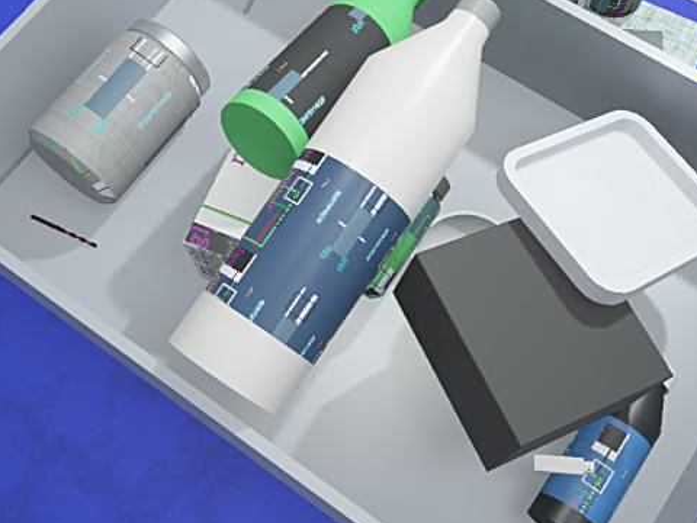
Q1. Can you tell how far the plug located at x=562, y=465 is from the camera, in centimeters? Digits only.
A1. 62.3

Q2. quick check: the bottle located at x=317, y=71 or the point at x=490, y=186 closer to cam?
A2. bottle located at x=317, y=71

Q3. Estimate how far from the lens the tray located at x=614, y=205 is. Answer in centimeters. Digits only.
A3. 64.3

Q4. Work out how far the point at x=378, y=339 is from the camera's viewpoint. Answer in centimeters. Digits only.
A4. 71.5

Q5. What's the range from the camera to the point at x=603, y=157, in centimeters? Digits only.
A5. 66.8

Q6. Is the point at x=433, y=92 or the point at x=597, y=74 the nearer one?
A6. point at x=433, y=92

